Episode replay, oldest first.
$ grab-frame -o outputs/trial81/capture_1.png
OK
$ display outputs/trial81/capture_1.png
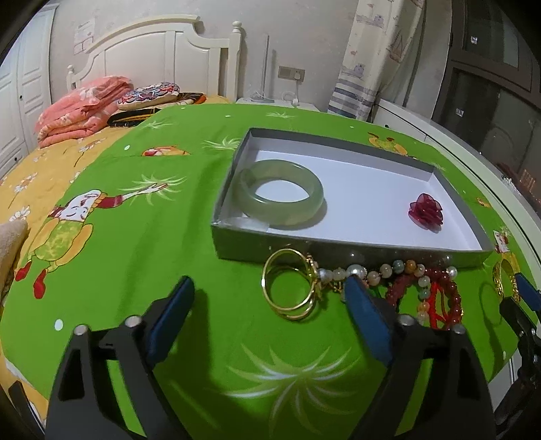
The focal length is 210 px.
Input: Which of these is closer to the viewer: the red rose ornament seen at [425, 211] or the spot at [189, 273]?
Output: The spot at [189, 273]
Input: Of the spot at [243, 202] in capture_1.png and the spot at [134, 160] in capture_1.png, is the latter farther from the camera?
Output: Yes
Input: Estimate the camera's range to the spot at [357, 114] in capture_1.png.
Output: 35.6 inches
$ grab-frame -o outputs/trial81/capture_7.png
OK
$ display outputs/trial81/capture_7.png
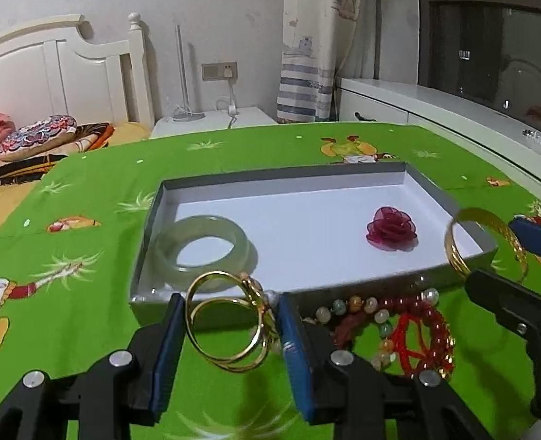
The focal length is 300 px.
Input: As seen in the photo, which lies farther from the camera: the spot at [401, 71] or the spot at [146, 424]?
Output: The spot at [401, 71]
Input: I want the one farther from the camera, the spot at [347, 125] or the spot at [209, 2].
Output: The spot at [209, 2]
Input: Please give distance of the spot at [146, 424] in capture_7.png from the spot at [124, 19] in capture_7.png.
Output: 61.9 inches
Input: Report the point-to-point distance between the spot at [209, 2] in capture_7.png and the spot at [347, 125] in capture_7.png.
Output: 43.4 inches
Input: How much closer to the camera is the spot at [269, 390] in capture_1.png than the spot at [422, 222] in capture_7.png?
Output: 8.1 inches
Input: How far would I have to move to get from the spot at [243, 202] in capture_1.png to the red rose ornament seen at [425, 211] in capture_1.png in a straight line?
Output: 7.4 inches
